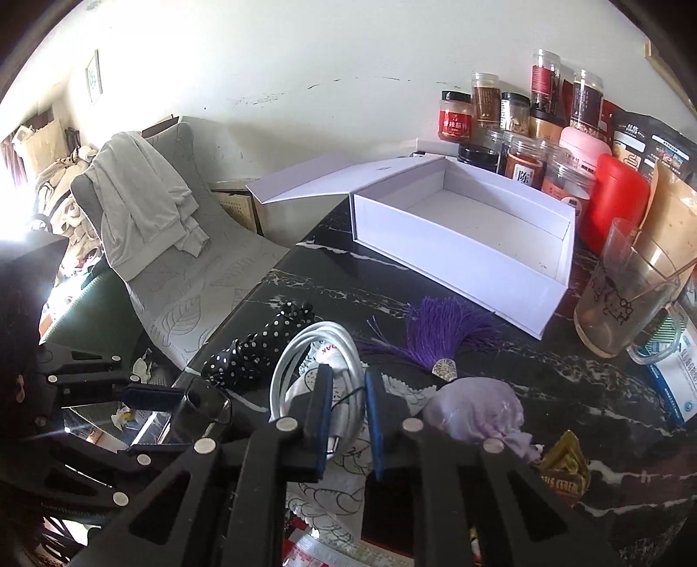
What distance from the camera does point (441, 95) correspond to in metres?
0.410

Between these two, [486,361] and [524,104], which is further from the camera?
[524,104]

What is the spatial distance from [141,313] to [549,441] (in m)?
0.907

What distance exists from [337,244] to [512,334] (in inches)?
8.41

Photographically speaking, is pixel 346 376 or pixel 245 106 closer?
pixel 346 376

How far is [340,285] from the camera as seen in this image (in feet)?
0.863

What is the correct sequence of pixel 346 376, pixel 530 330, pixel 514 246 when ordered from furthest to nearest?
pixel 514 246, pixel 530 330, pixel 346 376

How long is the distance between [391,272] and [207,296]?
0.602m

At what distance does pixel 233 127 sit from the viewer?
687mm

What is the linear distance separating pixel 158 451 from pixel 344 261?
247mm

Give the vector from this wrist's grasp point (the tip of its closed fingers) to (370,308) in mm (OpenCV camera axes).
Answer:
(22, -30, 110)

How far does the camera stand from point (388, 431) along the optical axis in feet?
0.251

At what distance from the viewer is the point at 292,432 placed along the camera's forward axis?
7.4cm

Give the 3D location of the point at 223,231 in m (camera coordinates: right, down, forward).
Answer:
(-0.404, -0.233, 0.810)

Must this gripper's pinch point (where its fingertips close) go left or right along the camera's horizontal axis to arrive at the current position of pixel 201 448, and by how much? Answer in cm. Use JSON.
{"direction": "left", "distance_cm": 4.4}

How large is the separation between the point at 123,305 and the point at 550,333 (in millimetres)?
1131

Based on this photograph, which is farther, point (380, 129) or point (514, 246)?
point (380, 129)

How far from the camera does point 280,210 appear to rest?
0.848 meters

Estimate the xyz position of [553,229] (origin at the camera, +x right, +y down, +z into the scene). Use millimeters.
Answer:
(294, -101, 282)

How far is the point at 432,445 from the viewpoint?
67mm

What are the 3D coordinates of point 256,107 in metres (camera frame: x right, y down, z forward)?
(-0.259, -0.570, 0.608)

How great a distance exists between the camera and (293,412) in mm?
89

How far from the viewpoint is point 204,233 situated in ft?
2.494

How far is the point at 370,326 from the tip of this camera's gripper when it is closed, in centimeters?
10.0

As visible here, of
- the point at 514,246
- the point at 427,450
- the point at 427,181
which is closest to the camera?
the point at 427,450

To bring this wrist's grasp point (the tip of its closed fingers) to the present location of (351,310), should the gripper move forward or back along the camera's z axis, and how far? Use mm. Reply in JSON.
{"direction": "forward", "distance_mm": 111}

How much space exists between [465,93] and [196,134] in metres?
0.930
